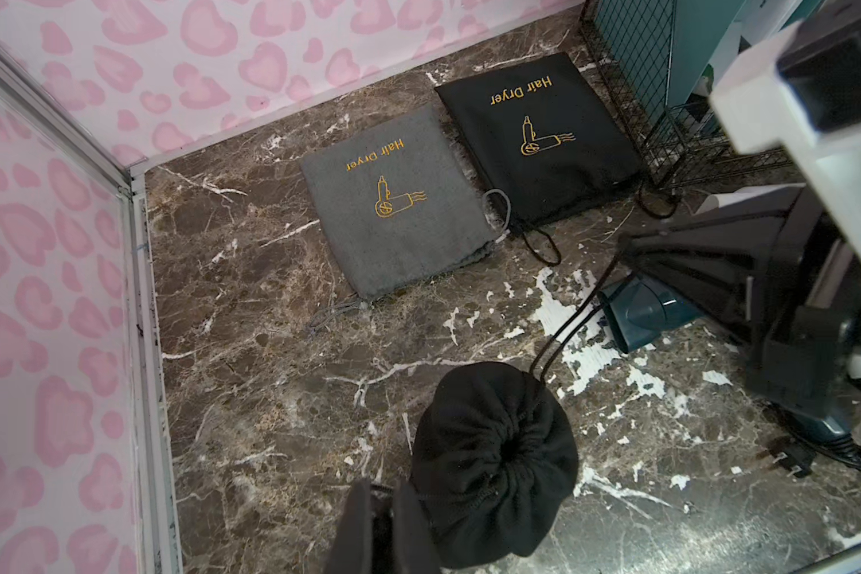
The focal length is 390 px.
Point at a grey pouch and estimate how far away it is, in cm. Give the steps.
Location: (395, 198)
Edge pixels: (325, 236), (464, 176)
Size in the image = sqrt((464 - 325)^2 + (236 - 176)^2) = 151 px
Real size: about 20.3 cm
Distance from the camera = focal length * real size / size in the image = 390 * 20.3 / 151 = 52.4 cm
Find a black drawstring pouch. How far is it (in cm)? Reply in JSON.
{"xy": [494, 446], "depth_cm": 23.1}
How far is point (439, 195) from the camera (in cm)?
52.2
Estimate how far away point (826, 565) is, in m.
0.343
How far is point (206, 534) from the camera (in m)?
0.409
